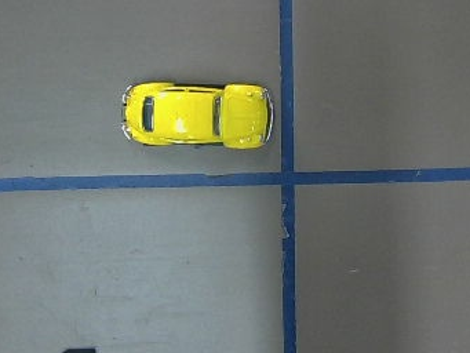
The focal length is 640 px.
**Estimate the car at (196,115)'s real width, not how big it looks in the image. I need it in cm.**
about 4.5 cm

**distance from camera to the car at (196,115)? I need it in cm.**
about 47.1 cm

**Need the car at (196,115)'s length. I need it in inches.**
about 4.6 in

